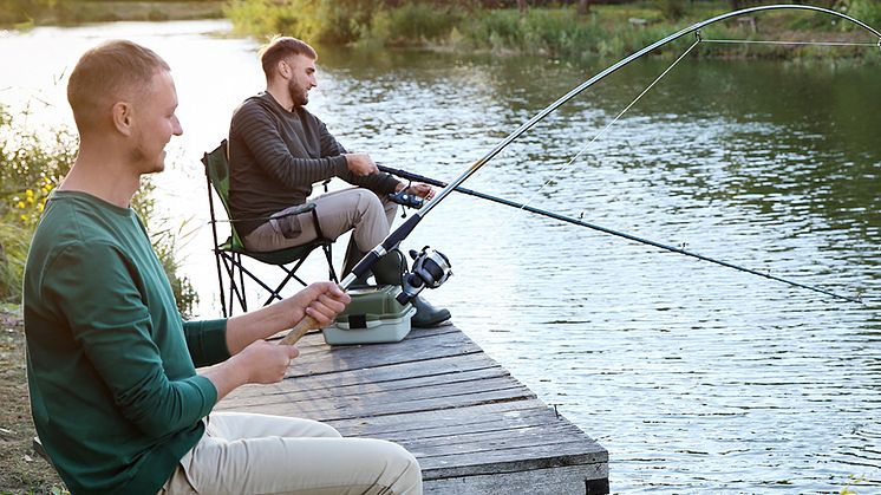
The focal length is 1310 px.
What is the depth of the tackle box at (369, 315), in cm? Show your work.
Edge pixels: (322, 329), (411, 325)
Real span: about 30.1 cm
Span in pixels = sqrt((411 - 322)^2 + (329 - 325)^2) = 89 px
Distance = focal length * real span / span in pixels = 1310 * 30.1 / 89 = 443.0 cm
